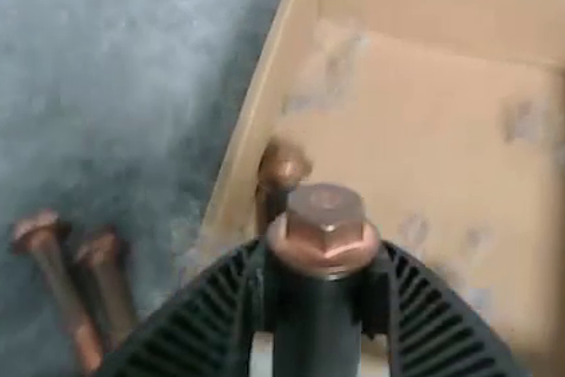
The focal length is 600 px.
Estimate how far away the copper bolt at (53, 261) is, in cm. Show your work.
True size ≈ 5.0 cm
Opposite edges: (28, 218), (100, 341)
Apparent size = √((100 - 28)² + (341 - 218)²) = 143 px
Distance = focal length × true size / apparent size = 600 × 5.0 / 143 = 21.0 cm
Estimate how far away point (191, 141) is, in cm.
25.1
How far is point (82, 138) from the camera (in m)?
0.246
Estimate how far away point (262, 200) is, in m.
0.229
